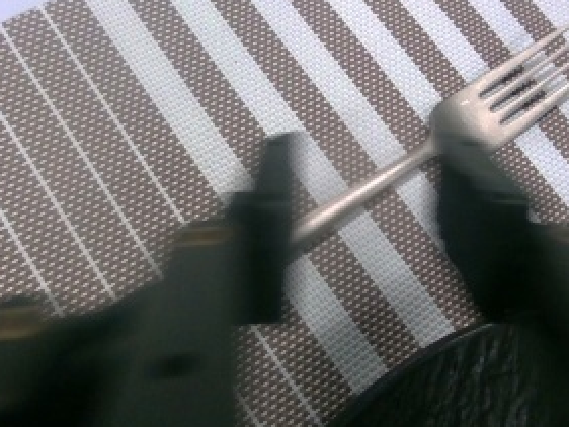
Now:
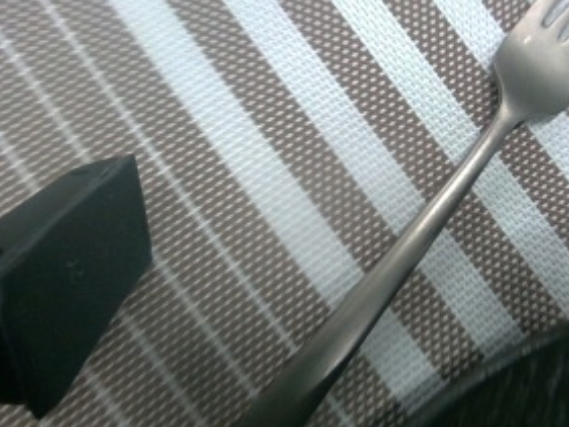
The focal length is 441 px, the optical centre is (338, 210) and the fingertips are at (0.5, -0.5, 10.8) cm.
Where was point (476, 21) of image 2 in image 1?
[421, 91]
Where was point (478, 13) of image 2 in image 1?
[423, 85]
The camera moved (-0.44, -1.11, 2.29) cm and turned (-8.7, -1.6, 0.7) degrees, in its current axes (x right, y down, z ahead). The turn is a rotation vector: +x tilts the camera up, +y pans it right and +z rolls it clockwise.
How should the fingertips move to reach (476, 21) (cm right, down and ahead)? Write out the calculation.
In image 1: (421, 91)
Lens distortion: small
Corrected for the turn = (421, 91) rotated by (8.7, 1.6, -0.7) degrees = (437, 13)
Shift in x = 437 - 476 = -39 px
Pixels from centre = 437 - 338 = 99 px
Depth = (focal length × move right - pixels from centre × move ahead) / shift = (441 × (-0.44) - 99 × 2.29) / (-39) = (-194.04 - 226.71) / (-39) = -420.75 / (-39) = 10.8 cm
Right of the camera = (x - centre x) × depth / focal length = (476 - 338) × 10.8 / 441 = 3.4 cm
Down from the camera = (y - centre y) × depth / focal length = (21 - 210) × 10.8 / 441 = -4.6 cm
From the fingertips = (right, down, depth) - fingertips = (3.4, -4.6, 10.8) - (0.5, -0.5, 10.8) = (2.9, -4.1, 0.0) cm
Is that point where the fingertips would close? no
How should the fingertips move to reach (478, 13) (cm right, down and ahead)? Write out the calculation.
In image 1: (423, 85)
Lens distortion: small
Corrected for the turn = (423, 85) rotated by (8.7, 1.6, -0.7) degrees = (439, 7)
Shift in x = 439 - 478 = -39 px
Pixels from centre = 439 - 338 = 101 px
Depth = (focal length × move right - pixels from centre × move ahead) / shift = (441 × (-0.44) - 101 × 2.29) / (-39) = (-194.04 - 231.29) / (-39) = -425.33 / (-39) = 10.9 cm
Right of the camera = (x - centre x) × depth / focal length = (478 - 338) × 10.9 / 441 = 3.5 cm
Down from the camera = (y - centre y) × depth / focal length = (13 - 210) × 10.9 / 441 = -4.9 cm
From the fingertips = (right, down, depth) - fingertips = (3.5, -4.9, 10.9) - (0.5, -0.5, 10.8) = (3.0, -4.4, 0.1) cm
Is that point where the fingertips would close? no
